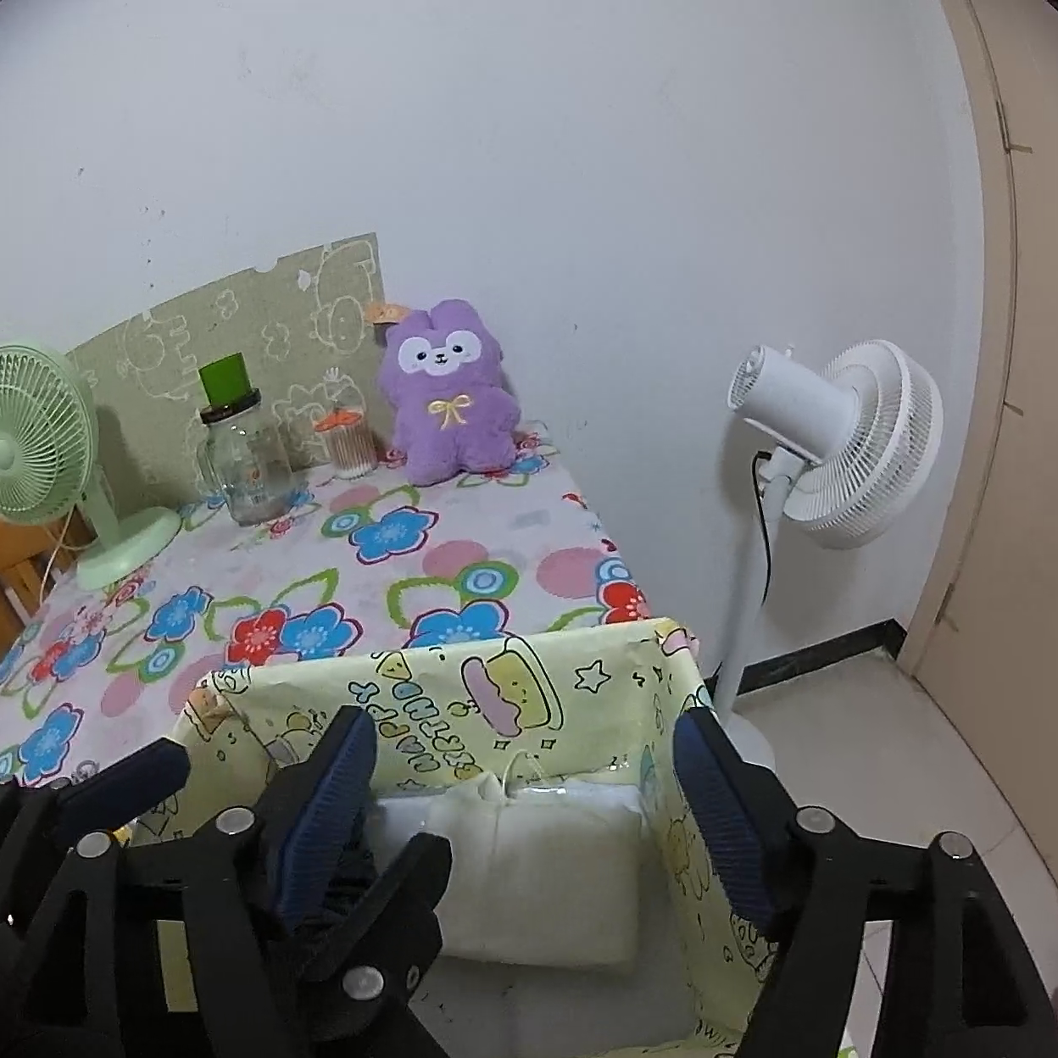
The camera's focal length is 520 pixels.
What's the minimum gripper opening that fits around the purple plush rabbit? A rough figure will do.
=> 126 mm
